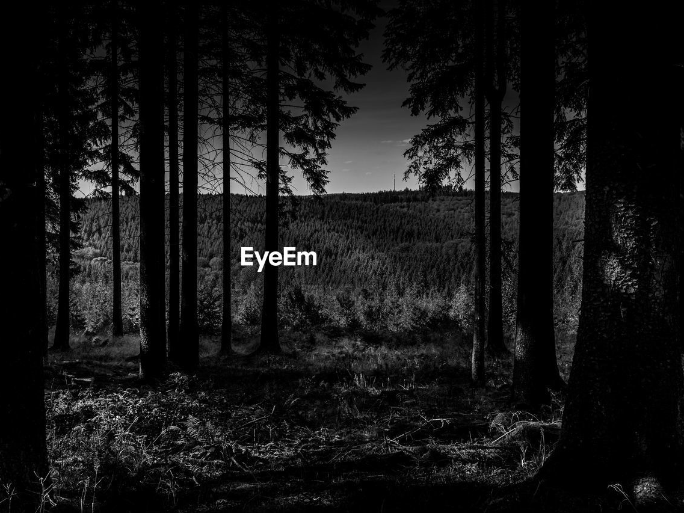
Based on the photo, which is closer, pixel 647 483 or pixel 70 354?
pixel 647 483

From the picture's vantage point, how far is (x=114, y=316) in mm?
16426

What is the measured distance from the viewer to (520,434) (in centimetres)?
415

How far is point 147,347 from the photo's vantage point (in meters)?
6.98

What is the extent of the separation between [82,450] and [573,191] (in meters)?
10.2

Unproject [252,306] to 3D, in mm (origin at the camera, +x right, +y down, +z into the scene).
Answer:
(-8178, 4601, 37046)

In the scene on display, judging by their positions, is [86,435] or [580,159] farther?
[580,159]

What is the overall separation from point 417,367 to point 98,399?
659 centimetres

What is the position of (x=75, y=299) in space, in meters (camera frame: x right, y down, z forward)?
(-25.16, 4.05, 37.91)

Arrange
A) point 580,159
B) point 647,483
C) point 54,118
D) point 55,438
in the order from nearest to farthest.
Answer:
1. point 647,483
2. point 55,438
3. point 580,159
4. point 54,118

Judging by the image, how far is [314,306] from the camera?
83.3 feet

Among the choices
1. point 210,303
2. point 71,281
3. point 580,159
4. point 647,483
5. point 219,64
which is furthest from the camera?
point 71,281

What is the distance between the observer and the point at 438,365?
9686mm

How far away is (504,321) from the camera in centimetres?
2899

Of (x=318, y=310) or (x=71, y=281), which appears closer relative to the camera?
(x=318, y=310)

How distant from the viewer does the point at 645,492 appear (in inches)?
108

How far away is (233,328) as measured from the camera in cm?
1993

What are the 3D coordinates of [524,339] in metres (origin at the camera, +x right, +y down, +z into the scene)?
(2.64, 1.20, 5.86)

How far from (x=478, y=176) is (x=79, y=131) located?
10.7 meters

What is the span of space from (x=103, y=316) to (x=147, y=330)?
95.4ft

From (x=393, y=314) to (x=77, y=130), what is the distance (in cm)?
2540

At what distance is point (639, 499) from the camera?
8.88ft

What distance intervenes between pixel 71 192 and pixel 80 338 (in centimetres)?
853
